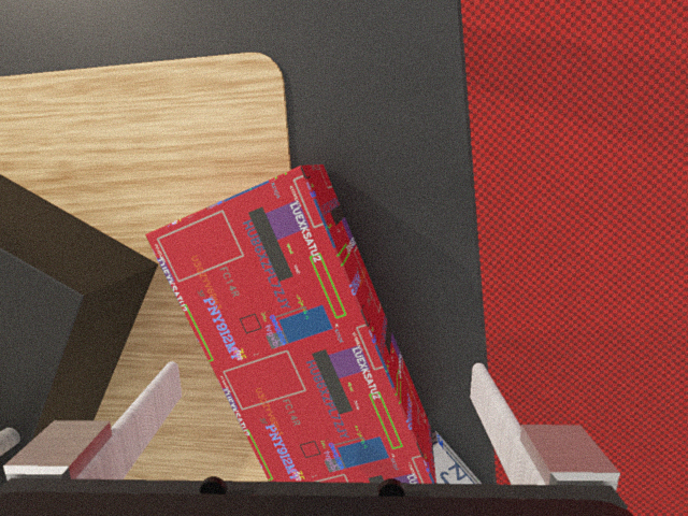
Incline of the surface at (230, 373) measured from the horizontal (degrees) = 0
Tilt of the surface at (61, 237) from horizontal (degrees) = 90
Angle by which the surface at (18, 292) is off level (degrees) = 0
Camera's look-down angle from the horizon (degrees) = 74
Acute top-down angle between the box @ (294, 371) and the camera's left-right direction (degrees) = 67
